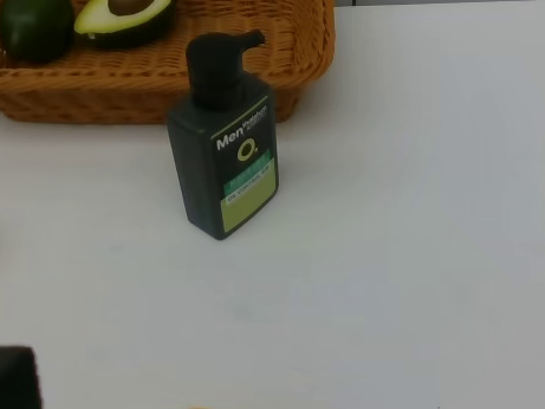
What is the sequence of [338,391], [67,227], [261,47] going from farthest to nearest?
[261,47], [67,227], [338,391]

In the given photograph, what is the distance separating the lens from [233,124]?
0.429 metres

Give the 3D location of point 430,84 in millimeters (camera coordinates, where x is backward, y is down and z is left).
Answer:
(-585, -99, -131)

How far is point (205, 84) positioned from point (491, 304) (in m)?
0.224

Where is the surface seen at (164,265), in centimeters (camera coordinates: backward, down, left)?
(-48.8, 4.2, 7.3)

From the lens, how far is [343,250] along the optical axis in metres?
0.485

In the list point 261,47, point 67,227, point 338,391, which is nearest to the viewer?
point 338,391

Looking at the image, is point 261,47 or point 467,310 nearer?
point 467,310

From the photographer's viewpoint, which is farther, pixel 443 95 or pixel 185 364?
pixel 443 95

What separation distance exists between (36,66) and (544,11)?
0.452 m

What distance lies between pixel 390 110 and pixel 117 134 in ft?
0.723

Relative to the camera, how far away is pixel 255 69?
0.612 meters

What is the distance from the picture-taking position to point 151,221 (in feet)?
1.688

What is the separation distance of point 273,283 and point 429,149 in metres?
0.166

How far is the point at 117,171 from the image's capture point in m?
0.549

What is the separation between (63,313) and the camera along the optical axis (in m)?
0.470

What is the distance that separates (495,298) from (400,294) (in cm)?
6.0

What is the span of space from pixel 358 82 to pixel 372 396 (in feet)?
0.917

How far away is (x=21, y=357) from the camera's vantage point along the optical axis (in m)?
0.113

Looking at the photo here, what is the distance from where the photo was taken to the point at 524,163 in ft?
1.711

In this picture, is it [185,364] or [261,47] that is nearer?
[185,364]

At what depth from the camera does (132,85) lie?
0.501m

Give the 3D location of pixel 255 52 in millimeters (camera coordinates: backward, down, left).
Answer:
(-626, -134, 15)
